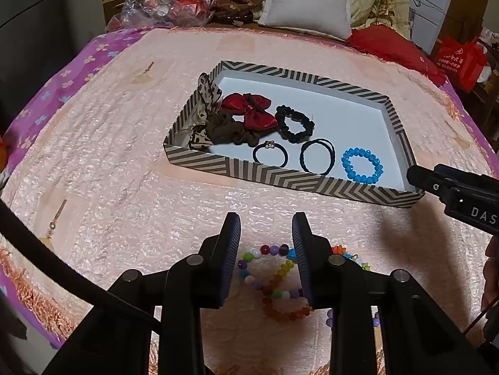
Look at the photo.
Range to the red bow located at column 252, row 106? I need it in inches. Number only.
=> 12.2
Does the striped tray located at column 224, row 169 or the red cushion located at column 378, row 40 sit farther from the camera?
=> red cushion
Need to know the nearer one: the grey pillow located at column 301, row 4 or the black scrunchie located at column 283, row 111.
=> black scrunchie
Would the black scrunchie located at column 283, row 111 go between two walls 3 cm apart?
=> Nope
